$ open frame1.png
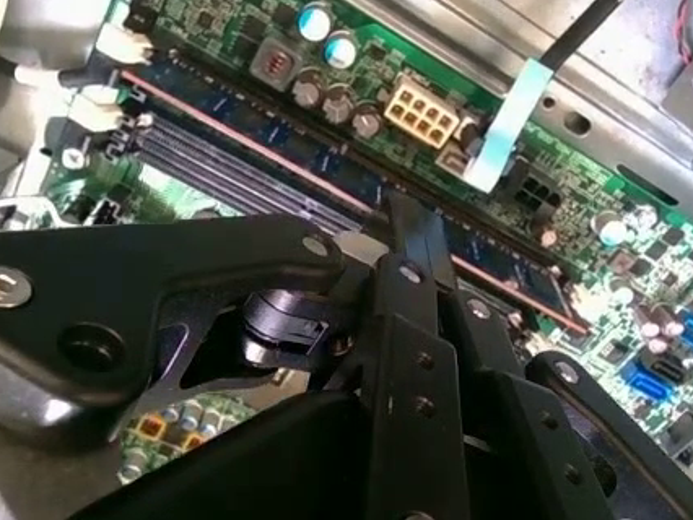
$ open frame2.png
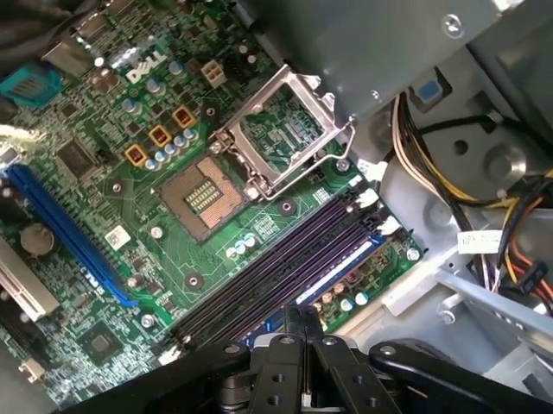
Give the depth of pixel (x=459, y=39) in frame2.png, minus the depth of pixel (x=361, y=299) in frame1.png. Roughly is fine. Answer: -3 cm.
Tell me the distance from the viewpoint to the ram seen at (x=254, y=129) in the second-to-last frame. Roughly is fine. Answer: 16 cm.
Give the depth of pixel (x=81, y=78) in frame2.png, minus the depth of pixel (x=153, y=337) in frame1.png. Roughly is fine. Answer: 13 cm.
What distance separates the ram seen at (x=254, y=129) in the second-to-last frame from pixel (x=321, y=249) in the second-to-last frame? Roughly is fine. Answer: 6 cm.
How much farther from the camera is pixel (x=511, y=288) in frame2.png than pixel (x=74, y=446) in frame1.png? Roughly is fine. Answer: 13 cm.
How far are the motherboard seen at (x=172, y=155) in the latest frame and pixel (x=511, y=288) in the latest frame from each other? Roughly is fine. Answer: 22 cm.
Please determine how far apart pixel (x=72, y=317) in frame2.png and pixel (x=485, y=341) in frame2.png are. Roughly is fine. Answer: 28 cm.
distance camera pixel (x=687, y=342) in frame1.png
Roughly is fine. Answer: 21 cm.
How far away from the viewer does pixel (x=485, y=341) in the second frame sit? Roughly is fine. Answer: 23 cm.
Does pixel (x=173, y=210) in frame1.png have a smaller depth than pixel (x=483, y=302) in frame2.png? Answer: No.
